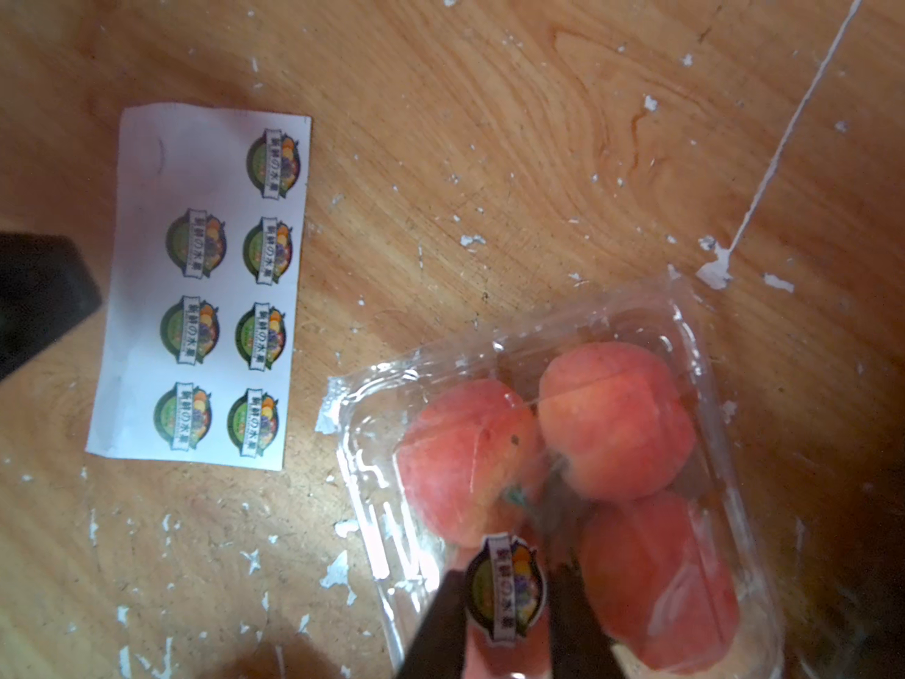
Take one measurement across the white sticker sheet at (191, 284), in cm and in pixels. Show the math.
Actual size ≈ 7.2 cm
Endpoints: (111, 277), (296, 295)
Apparent size = √((296 - 111)² + (295 - 277)²) = 186 px
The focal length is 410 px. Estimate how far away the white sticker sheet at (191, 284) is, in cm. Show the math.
Depth = focal length × actual size / apparent size = 410 × 7.2 / 186 = 15.9 cm
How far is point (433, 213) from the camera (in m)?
0.145
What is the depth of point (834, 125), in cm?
13.7
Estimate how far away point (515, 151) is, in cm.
14.4
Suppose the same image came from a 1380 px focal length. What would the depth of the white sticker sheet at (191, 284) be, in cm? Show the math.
Depth = focal length × actual size / apparent size = 1380 × 7.2 / 186 = 53.4 cm
